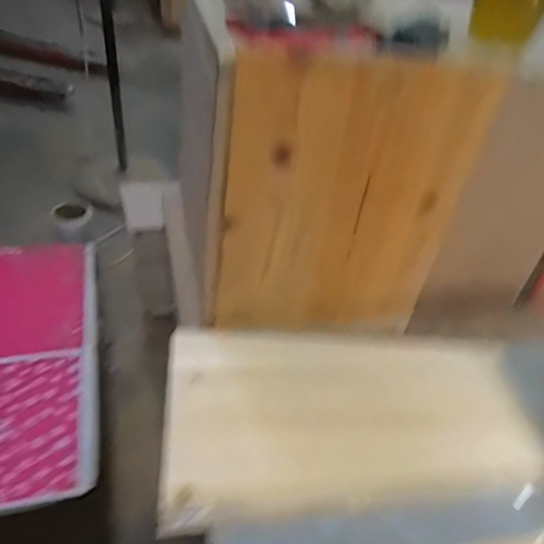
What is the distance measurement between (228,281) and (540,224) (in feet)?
1.41

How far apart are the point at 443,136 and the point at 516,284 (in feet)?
1.06

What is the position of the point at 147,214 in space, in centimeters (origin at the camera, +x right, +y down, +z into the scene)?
(-34.8, -16.1, 139.6)

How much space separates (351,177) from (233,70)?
0.561 feet

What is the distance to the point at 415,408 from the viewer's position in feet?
1.88

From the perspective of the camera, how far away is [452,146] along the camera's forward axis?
54.8 centimetres

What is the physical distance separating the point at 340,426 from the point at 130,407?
2.772 ft

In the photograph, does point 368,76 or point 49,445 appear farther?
point 49,445

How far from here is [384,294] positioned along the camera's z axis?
26.49 inches

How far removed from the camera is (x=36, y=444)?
79.5 centimetres

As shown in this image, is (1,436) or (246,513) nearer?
(246,513)

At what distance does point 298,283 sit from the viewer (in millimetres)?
627

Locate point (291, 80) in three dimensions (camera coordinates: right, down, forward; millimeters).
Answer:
(18, -174, 454)

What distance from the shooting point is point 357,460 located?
0.54m

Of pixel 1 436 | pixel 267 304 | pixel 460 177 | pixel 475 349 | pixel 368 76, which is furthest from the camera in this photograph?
pixel 1 436

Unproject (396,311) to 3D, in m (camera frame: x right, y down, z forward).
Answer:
(0.176, 0.055, 0.704)

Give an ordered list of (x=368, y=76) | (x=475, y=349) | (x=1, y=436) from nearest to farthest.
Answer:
(x=368, y=76) → (x=475, y=349) → (x=1, y=436)

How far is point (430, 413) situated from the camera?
57.3cm

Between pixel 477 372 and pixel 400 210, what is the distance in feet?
0.78

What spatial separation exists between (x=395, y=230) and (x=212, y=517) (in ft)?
1.23

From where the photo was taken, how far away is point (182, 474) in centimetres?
50.5

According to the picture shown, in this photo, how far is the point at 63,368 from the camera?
35.49 inches
